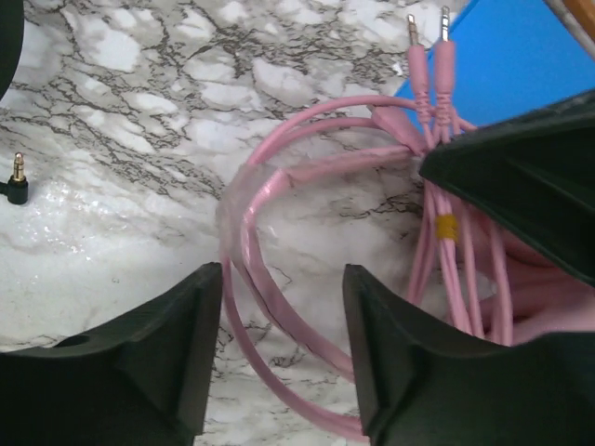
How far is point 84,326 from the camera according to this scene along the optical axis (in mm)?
178

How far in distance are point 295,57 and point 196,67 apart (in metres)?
0.060

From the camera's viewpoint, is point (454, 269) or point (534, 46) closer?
point (454, 269)

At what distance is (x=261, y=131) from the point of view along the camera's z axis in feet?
0.697

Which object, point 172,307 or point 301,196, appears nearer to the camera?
point 172,307

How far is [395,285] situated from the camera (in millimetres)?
239

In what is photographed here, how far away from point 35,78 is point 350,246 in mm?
189

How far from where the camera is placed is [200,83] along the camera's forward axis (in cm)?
20.1

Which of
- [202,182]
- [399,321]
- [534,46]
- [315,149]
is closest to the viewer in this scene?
[399,321]

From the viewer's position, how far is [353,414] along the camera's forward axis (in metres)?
0.226

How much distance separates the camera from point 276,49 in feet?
0.712

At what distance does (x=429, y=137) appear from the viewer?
0.536ft

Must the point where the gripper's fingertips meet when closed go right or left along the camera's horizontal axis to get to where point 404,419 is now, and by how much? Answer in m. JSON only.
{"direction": "right", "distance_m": 0.027}

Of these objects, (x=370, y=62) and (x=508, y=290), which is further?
(x=370, y=62)

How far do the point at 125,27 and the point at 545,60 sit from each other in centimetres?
30.3

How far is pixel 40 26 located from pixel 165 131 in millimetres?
75

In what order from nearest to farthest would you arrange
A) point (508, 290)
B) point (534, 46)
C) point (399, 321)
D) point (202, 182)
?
point (399, 321)
point (508, 290)
point (202, 182)
point (534, 46)

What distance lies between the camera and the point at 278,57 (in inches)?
8.56

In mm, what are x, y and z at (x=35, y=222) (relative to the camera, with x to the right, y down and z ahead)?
(-127, -2, 173)

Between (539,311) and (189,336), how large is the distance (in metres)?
0.156

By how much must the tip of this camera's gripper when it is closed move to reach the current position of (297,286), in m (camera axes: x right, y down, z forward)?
(0.005, 0.016, 0.067)

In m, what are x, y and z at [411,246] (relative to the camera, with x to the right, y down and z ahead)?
(0.074, 0.013, 0.245)

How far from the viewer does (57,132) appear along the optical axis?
0.177 metres

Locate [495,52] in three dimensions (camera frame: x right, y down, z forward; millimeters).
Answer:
(147, -131, 271)

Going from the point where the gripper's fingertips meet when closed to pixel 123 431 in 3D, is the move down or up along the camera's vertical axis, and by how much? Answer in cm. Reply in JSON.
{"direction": "down", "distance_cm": 2.0}

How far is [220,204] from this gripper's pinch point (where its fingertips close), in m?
0.066

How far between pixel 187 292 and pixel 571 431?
0.313 ft
